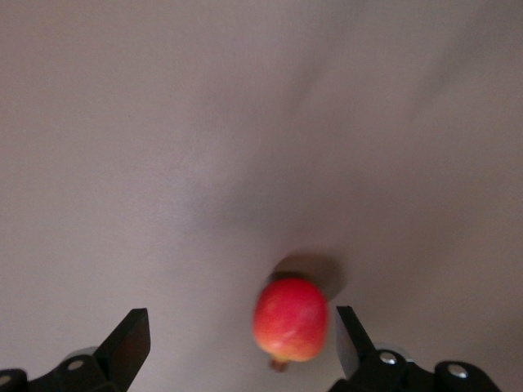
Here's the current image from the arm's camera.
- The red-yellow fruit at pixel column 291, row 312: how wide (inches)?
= 3.0
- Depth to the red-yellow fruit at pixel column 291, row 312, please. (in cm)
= 28.8
